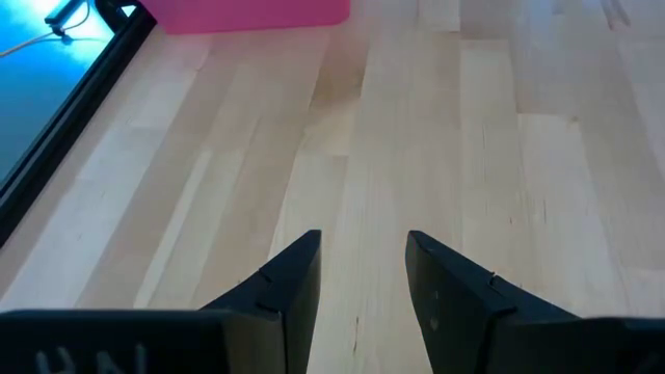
> Does the gap between the lens and the spot at (113, 32) exceed 600 millimetres?
No.
> What's the range from the camera to the spot at (541, 89) in mm?
304 millimetres.
> Camera-to-spot at (77, 22) range in mm?
465 millimetres.
> What's the distance from my viewpoint to the spot at (60, 196) in mm?
311 millimetres.
> depth of the spot at (289, 131)
(Unit: mm)
317 millimetres.
> How far from the camera would you say the spot at (31, 65) is in mm?
423 millimetres.
> What's the as-the-crow-flies distance from the spot at (289, 131) to the spot at (541, 89) in mm?
235 millimetres.
